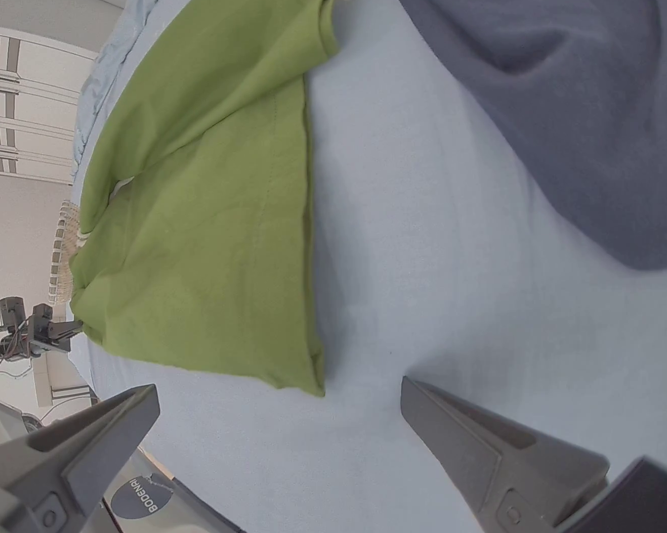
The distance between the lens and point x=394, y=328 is 0.096m.
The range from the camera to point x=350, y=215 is 0.108m.
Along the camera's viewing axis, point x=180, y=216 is 0.157m out.
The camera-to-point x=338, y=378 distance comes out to 0.106m.
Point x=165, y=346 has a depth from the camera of 0.135m.
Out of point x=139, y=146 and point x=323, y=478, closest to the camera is point x=323, y=478.
